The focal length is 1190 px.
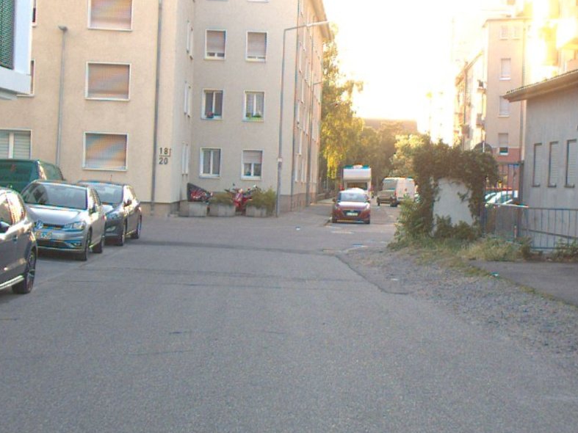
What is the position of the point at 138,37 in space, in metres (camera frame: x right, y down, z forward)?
(-6.18, -7.05, 48.81)

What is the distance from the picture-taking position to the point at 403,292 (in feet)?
61.5

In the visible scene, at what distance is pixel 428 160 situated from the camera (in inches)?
1223

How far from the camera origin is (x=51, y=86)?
1921 inches

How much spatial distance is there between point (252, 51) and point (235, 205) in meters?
15.3

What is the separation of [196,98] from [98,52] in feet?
56.1

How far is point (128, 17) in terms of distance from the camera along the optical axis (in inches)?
1932

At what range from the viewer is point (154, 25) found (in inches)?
1920

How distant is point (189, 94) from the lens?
59.7 m

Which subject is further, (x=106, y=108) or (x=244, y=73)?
(x=244, y=73)

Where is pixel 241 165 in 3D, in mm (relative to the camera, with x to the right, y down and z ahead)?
(-2589, -2699, 65565)

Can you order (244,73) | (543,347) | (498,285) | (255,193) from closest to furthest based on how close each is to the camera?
(543,347) → (498,285) → (255,193) → (244,73)

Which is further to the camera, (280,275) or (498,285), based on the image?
(280,275)

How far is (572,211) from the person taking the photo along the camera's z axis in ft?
87.9

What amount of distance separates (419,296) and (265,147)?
157 ft

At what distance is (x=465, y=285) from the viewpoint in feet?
63.6

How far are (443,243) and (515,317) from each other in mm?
14836

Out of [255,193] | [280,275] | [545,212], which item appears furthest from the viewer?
[255,193]

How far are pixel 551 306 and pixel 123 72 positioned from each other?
117 ft

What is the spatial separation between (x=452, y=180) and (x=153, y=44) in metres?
20.9

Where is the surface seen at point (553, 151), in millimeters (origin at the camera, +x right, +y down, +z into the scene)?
(6449, -1502, 28712)

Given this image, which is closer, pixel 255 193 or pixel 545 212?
pixel 545 212

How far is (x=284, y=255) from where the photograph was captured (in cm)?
2869
